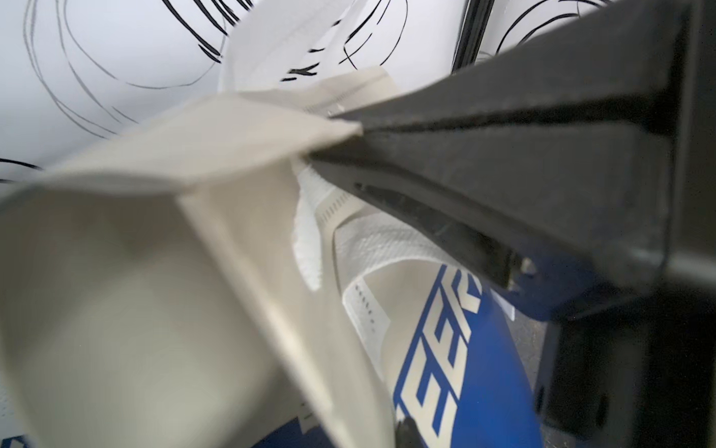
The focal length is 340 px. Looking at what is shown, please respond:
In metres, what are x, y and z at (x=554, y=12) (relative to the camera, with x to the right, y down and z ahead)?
(0.307, -0.307, 0.512)

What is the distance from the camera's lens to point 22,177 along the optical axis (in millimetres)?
356

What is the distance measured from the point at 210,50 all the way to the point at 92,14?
9.8 cm

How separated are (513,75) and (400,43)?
1.817 ft

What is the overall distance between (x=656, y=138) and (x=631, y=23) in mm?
20

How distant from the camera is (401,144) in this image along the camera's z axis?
0.241 ft

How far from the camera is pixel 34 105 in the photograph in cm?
32.9

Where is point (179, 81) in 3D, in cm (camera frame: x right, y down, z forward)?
(-18.6, -14.0, 38.9)

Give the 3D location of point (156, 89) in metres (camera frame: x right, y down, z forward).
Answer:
(-0.204, -0.128, 0.380)

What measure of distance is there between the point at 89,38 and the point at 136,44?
0.111 ft

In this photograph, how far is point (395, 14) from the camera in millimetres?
513

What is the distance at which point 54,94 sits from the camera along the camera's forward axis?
33.3cm

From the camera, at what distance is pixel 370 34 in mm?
508

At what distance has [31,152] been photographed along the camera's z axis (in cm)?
34.8

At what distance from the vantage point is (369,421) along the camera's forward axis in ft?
0.243

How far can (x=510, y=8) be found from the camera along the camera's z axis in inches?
22.13
